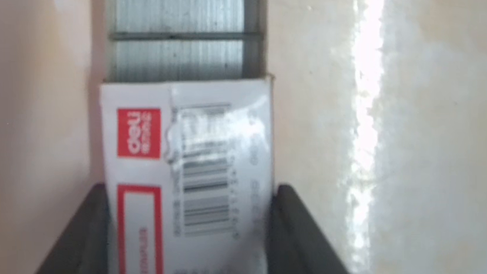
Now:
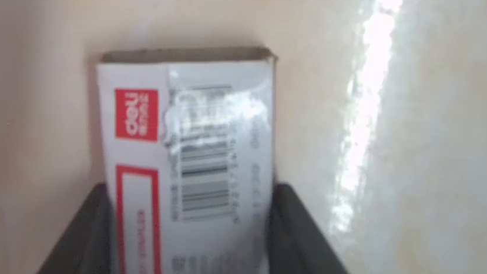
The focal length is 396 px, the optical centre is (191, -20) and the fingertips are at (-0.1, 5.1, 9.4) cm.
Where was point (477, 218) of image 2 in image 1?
[448, 236]
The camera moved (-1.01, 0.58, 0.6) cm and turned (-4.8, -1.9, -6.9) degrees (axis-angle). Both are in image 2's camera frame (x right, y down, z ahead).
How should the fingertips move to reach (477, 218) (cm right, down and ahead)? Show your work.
Same point in image 1: (448, 236)
Lens distortion: small
Corrected for the turn = (448, 236) rotated by (4.8, 1.9, 6.9) degrees = (423, 224)
Disparity in x = 423 - 477 = -54 px
Pixels from centre = 423 - 191 = 232 px
Depth = (focal length × move right - pixels from centre × move ahead) / disparity = (396 × (-1.01) - 232 × 0.6) / (-54) = (-399.96 - 139.2) / (-54) = -539.16 / (-54) = 10.0 cm
Right of the camera ≈ 7.3 cm
Down from the camera ≈ 5.6 cm
Offset = (right, down, depth) - fingertips = (7.3, 5.6, 10.0) - (-0.1, 5.1, 9.4) = (7.4, 0.5, 0.6) cm
Between the fingers? no
